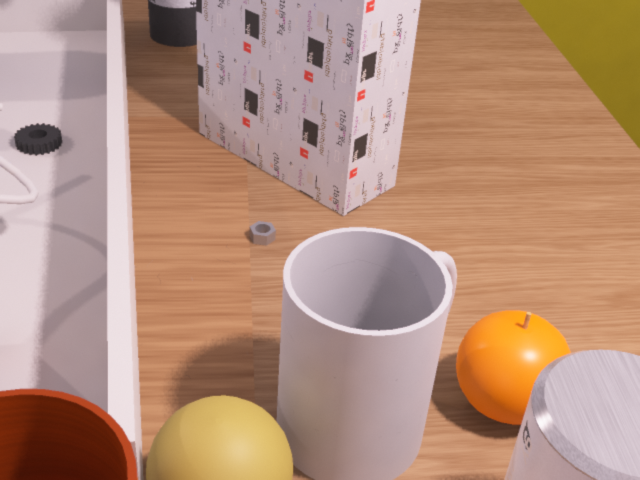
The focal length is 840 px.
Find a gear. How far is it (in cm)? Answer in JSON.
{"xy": [38, 139], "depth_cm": 64.6}
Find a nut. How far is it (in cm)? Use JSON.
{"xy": [262, 233], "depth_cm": 57.3}
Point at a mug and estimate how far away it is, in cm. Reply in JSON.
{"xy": [353, 374], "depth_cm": 37.2}
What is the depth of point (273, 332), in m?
0.507
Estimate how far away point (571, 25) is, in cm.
146.0
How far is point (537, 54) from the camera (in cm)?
86.7
